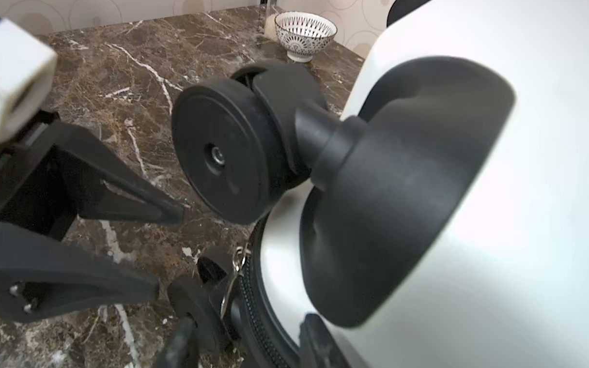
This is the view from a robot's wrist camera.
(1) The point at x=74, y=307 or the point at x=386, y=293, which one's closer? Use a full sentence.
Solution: The point at x=386, y=293 and the point at x=74, y=307 differ in depth, and the closer of them is the point at x=386, y=293.
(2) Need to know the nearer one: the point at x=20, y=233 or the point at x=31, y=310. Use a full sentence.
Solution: Of the point at x=20, y=233 and the point at x=31, y=310, the lower depth value goes to the point at x=20, y=233.
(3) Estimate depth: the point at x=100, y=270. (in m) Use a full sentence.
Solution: The point at x=100, y=270 is at a depth of 0.146 metres.
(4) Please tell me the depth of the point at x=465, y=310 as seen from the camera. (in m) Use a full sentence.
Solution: From the lens, the point at x=465, y=310 is about 0.083 metres away.
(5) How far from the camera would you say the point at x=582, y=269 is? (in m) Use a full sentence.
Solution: Looking through the camera, the point at x=582, y=269 is about 0.080 metres away.
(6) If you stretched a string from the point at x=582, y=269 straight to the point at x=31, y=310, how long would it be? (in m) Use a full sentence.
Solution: The 3D distance between the point at x=582, y=269 and the point at x=31, y=310 comes to 0.213 metres.
